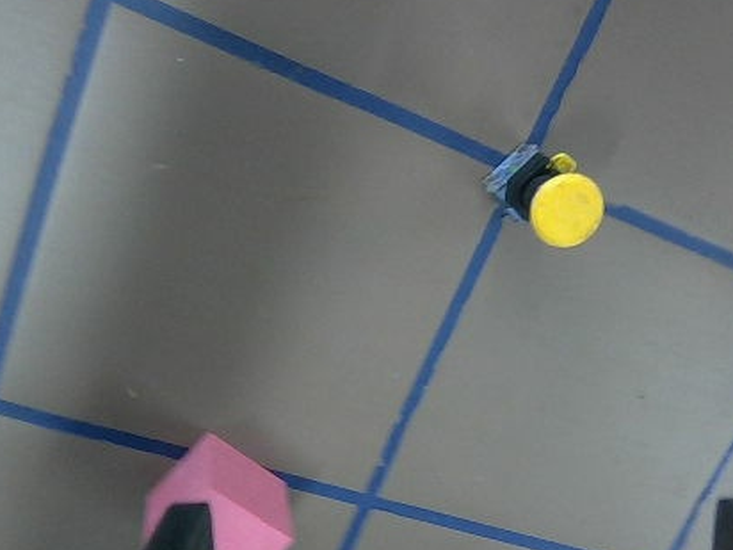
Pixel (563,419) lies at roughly 0.548 m from the camera.
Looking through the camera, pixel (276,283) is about 0.482 m away.
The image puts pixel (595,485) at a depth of 0.573 m.
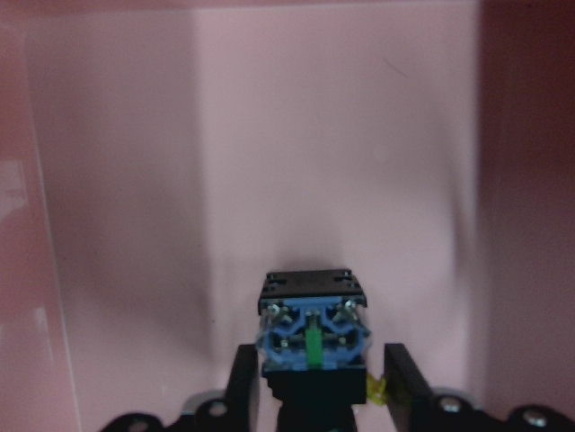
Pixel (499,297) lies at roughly 0.159 m from the camera.
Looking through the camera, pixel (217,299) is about 0.159 m away.
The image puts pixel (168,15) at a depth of 0.142 m.
